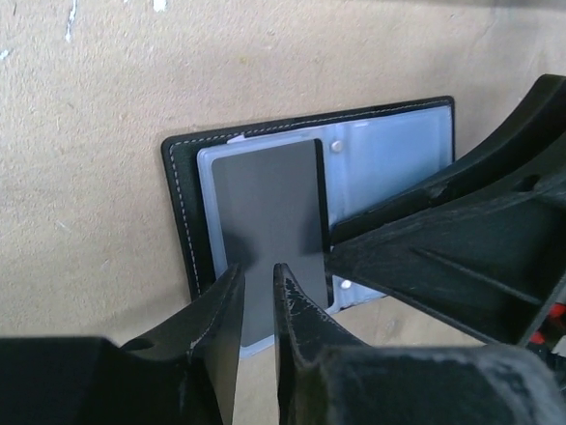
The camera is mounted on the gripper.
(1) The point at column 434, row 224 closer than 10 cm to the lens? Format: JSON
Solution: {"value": false}
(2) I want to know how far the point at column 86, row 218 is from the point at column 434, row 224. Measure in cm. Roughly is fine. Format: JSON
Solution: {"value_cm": 13}
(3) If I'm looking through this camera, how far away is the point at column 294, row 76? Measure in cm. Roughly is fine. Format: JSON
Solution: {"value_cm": 16}
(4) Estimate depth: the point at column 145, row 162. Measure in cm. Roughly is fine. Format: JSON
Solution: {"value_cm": 14}
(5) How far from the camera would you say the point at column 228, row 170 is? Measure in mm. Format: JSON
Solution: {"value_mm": 151}
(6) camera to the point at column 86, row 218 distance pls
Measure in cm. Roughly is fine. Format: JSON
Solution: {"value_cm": 14}
